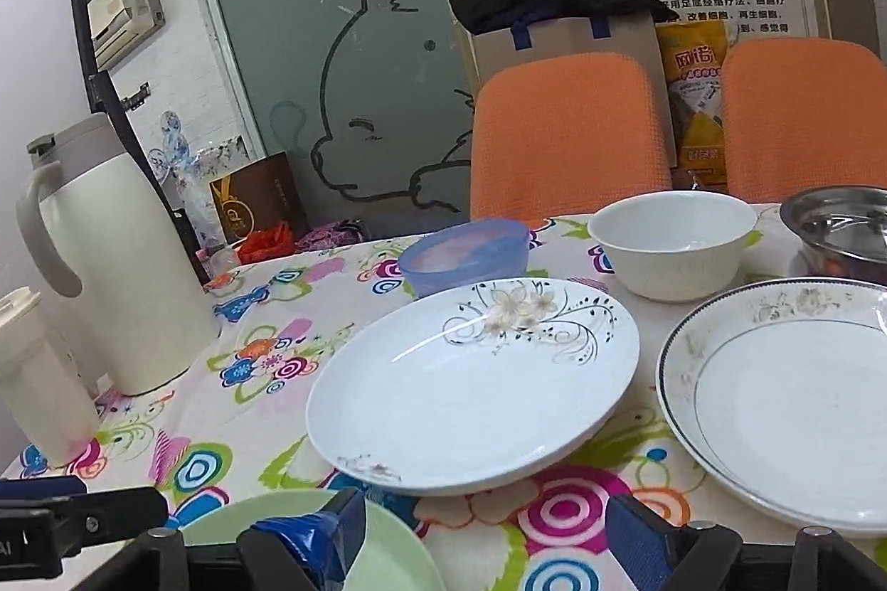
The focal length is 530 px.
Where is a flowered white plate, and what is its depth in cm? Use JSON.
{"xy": [469, 390], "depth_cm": 30.9}
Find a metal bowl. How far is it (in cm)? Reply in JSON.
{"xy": [856, 232], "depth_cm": 31.4}
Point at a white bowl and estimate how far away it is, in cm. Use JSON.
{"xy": [654, 236], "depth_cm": 38.2}
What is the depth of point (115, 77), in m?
1.622
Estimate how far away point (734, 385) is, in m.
0.254
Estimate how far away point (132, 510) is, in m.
0.153
